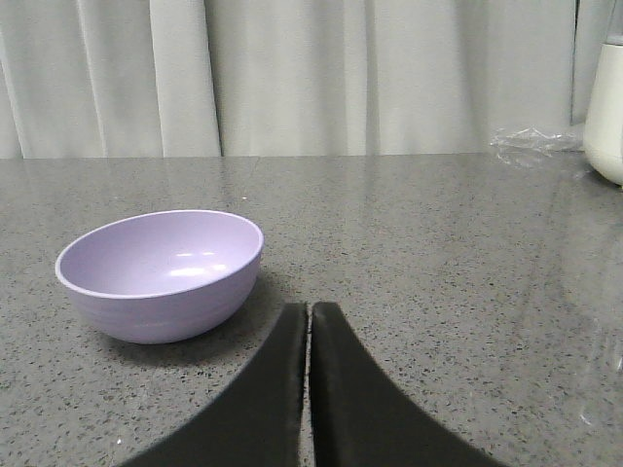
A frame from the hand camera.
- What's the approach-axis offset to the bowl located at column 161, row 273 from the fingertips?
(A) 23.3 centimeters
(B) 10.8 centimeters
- (A)
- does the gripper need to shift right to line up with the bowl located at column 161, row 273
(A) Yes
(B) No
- (B)
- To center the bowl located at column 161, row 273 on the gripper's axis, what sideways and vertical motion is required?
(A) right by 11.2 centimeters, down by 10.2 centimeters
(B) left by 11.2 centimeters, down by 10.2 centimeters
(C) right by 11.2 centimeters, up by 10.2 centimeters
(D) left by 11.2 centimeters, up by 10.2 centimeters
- (B)
